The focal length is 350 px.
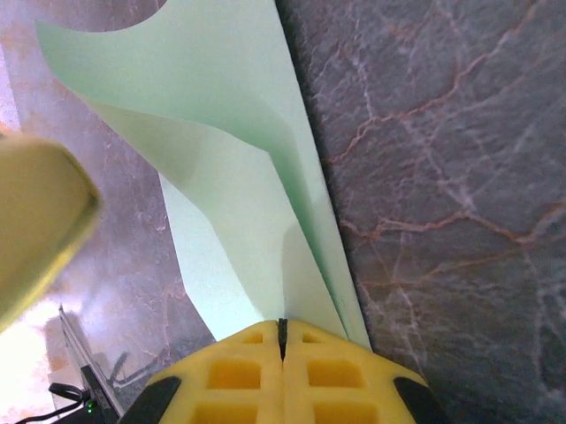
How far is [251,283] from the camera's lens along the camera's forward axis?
10.4cm

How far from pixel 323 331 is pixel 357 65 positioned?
5.9 cm

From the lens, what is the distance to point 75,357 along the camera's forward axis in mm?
545

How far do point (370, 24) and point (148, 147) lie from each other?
103 mm

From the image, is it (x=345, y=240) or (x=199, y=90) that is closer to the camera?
(x=345, y=240)

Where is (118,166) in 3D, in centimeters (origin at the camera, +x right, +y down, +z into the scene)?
(-9.1, -2.3, 18.6)

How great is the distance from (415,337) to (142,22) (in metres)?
0.13

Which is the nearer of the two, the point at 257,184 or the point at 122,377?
the point at 257,184

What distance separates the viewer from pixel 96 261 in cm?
28.4

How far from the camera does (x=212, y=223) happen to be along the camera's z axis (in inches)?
4.49

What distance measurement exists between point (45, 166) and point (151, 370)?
0.20 m

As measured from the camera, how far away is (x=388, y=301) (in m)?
0.07

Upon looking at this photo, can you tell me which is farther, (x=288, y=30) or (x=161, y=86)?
(x=161, y=86)

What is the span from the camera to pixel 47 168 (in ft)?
0.21

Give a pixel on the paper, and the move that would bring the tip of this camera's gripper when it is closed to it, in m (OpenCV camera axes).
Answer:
(222, 167), offset (-0.019, -0.047, 0.008)

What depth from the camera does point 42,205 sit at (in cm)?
6.3

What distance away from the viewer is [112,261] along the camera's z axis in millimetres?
240

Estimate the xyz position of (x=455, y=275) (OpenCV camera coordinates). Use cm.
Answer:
(2.8, 1.1, 5.8)
